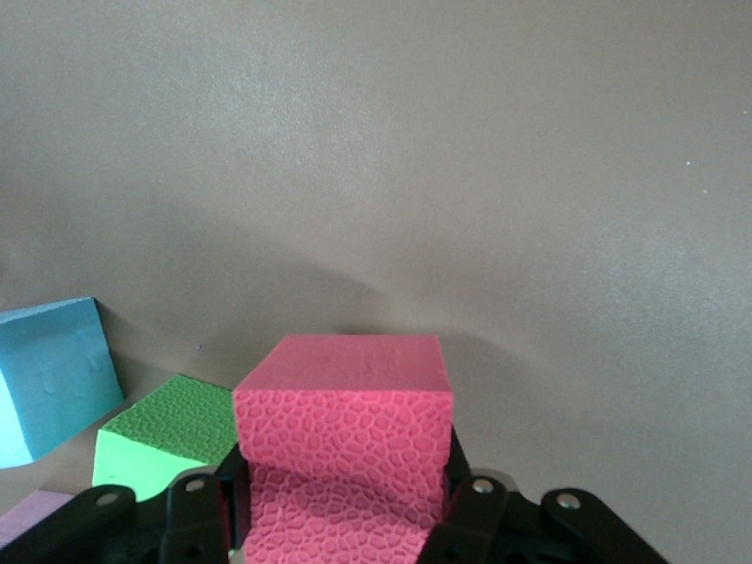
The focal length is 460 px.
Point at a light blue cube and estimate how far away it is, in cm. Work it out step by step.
Location: (54, 375)
Endpoints: (37, 307), (63, 442)
Size in the image = √((63 − 37)² + (442 − 307)²) = 137 px
Real size ≈ 6.3 cm
Depth = focal length × real size / size in the image = 460 × 6.3 / 137 = 21.2 cm
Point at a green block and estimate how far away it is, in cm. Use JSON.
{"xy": [165, 435], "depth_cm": 19.2}
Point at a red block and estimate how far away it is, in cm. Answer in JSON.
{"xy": [343, 401], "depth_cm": 12.5}
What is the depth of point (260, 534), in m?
0.131
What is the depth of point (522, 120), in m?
0.196
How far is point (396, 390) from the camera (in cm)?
12.5
